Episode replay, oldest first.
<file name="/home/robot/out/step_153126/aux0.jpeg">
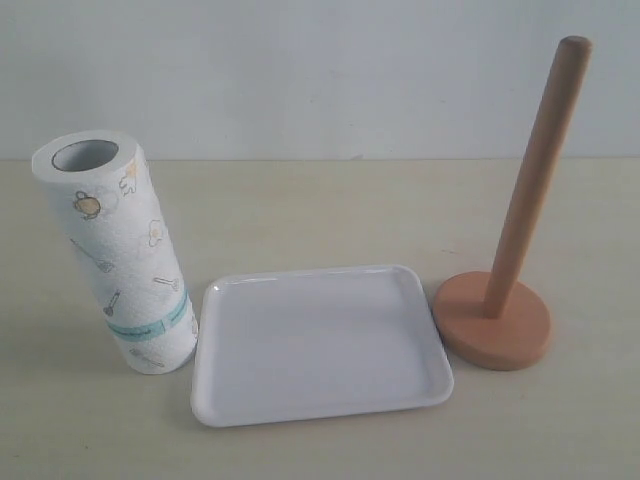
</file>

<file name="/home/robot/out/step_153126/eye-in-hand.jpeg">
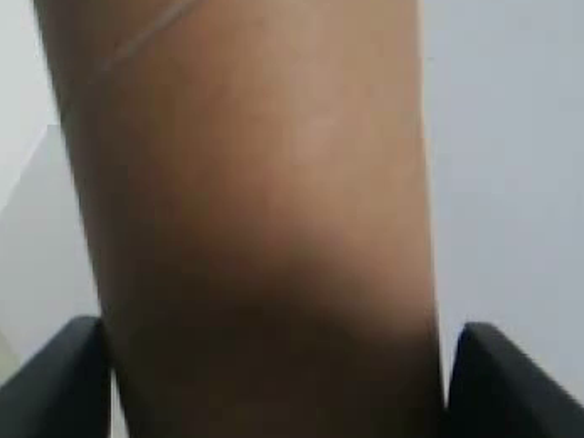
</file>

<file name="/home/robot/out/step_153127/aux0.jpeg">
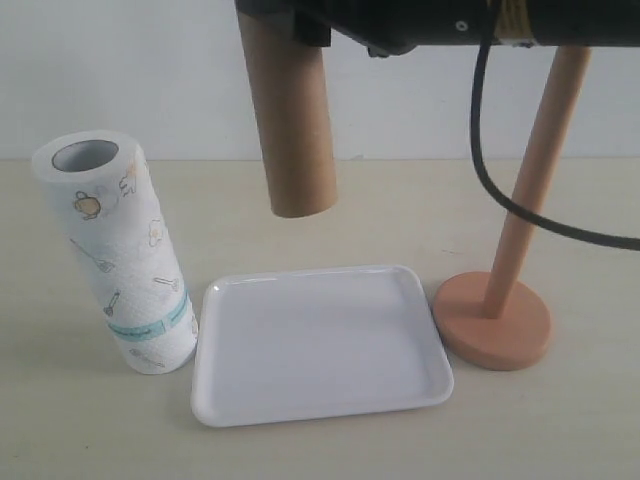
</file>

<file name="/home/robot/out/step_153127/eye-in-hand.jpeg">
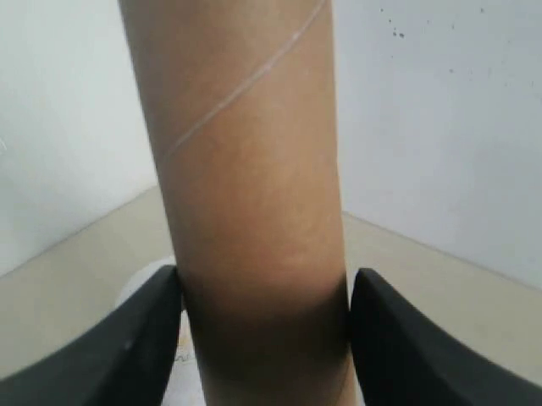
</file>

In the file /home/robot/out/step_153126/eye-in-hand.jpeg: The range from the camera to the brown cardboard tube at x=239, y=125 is 85 mm.
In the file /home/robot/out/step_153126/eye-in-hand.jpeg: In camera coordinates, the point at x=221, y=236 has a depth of 90 mm.
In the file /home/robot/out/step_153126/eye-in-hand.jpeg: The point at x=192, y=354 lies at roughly 97 mm from the camera.
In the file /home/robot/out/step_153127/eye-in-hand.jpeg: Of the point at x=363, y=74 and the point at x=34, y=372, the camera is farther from the point at x=363, y=74.
